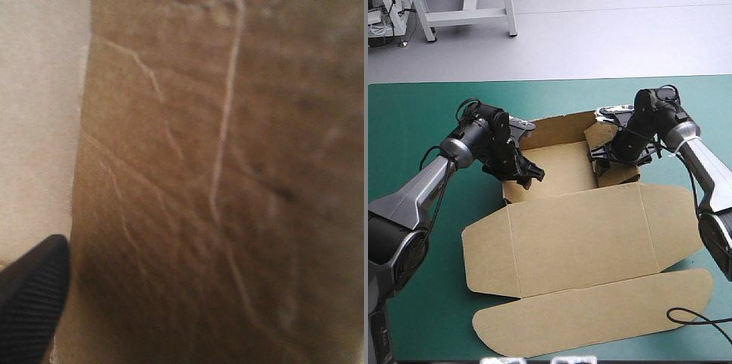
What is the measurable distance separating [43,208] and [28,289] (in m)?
0.100

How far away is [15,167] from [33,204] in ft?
0.066

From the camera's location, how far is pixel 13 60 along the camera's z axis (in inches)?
6.55

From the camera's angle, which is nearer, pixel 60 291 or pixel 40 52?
pixel 60 291

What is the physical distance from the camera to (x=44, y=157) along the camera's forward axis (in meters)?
0.177

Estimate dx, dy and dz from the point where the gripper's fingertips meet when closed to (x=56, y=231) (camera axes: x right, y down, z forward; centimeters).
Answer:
(-5.9, -0.2, 6.2)

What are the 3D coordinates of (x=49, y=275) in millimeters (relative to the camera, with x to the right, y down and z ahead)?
(-36, 25, 102)

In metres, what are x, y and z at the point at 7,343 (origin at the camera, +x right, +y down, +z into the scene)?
(-0.037, 0.034, 0.080)

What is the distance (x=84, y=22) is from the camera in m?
0.158

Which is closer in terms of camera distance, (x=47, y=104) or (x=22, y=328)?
(x=22, y=328)

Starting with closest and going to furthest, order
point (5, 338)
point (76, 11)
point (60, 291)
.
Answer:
point (5, 338) < point (60, 291) < point (76, 11)

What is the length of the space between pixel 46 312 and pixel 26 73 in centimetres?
11.1

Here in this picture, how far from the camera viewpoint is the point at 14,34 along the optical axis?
163 millimetres

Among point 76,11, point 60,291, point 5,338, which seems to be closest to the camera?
point 5,338

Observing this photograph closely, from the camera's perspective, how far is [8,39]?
0.539ft

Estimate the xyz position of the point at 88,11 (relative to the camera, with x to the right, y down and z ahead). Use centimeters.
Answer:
(-4.0, -7.3, 15.7)

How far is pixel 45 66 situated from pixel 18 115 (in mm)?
27

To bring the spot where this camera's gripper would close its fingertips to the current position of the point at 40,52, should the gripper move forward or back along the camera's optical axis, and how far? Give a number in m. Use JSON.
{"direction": "forward", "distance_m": 0.040}

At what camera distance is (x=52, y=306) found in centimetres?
10.7

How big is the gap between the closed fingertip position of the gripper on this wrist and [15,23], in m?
0.126

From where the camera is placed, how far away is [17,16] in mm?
161

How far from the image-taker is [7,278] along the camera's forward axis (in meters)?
0.090

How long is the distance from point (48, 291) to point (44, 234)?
0.091m

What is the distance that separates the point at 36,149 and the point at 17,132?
0.038 feet

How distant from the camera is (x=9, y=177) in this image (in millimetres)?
183

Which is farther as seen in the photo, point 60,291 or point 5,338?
point 60,291
